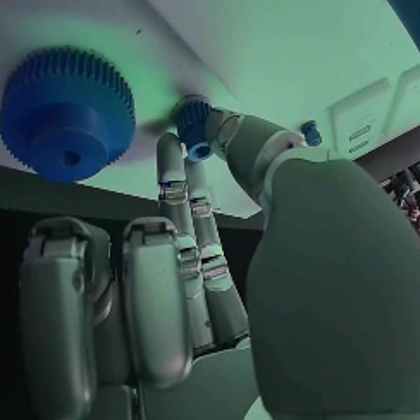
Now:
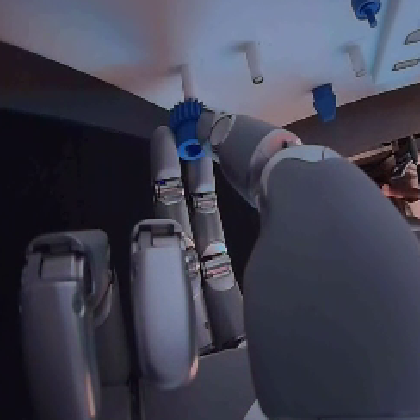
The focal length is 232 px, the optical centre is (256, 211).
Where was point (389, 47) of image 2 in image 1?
[340, 145]
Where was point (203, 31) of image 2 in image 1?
[218, 172]
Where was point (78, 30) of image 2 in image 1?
[145, 182]
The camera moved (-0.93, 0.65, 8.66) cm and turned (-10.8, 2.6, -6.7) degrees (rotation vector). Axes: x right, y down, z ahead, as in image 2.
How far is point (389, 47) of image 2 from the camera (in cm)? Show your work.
Same point in image 1: (340, 145)
Lens distortion: too large to triangulate
Estimated depth ≈ 13.7 cm
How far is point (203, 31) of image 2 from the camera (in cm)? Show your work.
Same point in image 1: (218, 172)
Lens distortion: too large to triangulate
Estimated depth ≈ 10.9 cm
